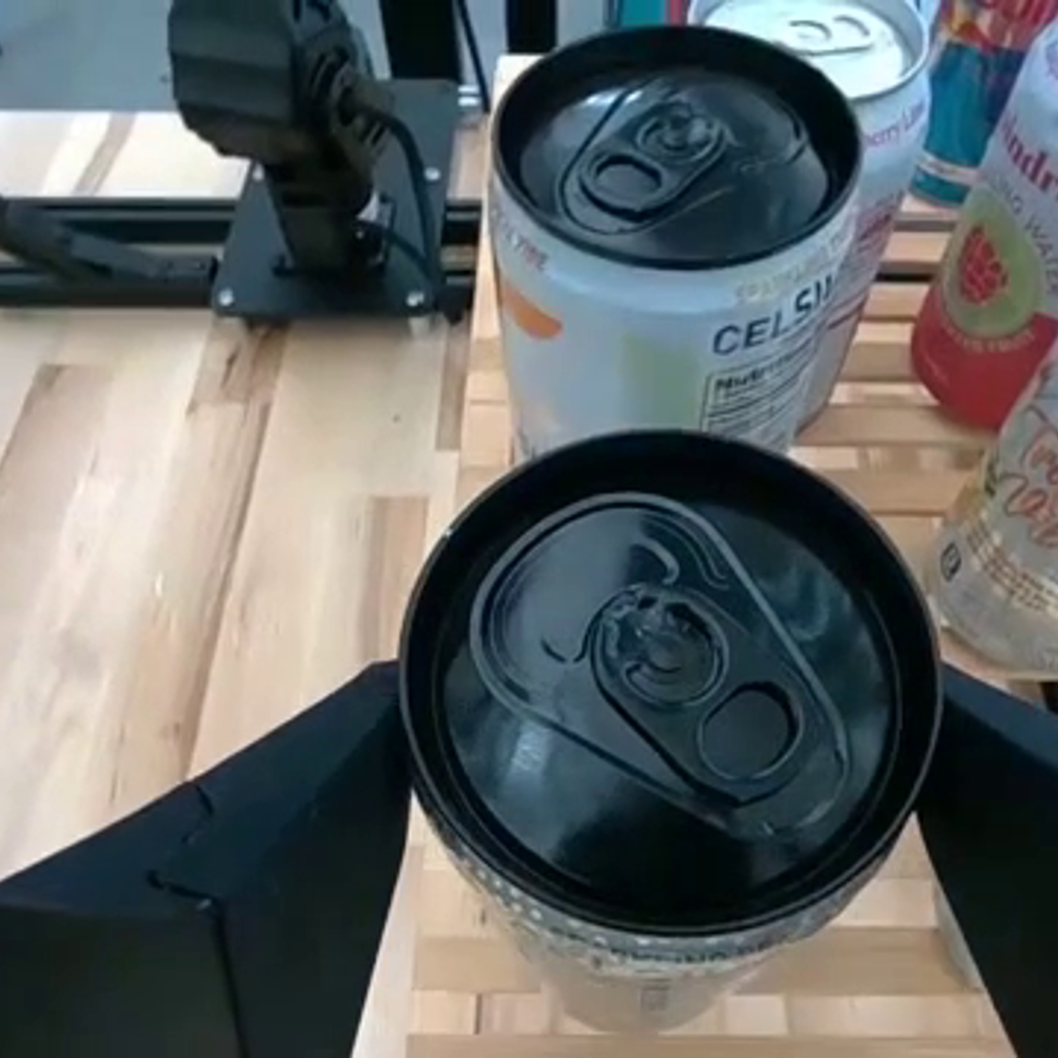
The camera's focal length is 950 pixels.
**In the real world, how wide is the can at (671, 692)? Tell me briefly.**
Looks like 5.4 cm.

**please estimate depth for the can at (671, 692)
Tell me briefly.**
That's 9.3 cm.

